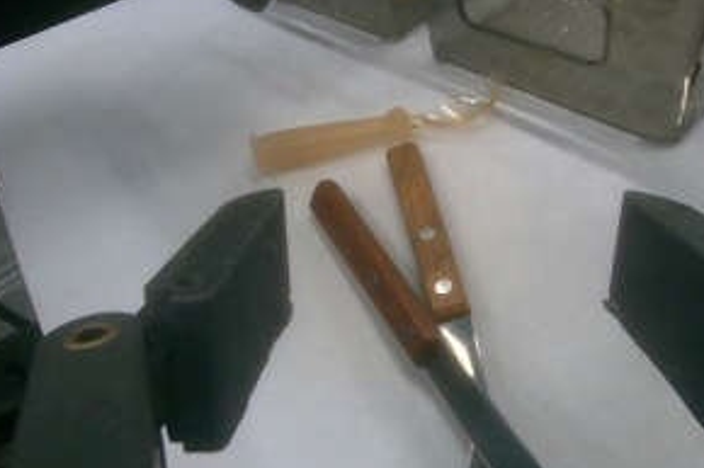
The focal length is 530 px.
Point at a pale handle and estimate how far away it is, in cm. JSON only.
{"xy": [287, 149], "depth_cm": 26.1}
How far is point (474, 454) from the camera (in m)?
0.153
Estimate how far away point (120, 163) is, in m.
0.296
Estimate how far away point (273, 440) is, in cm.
16.8
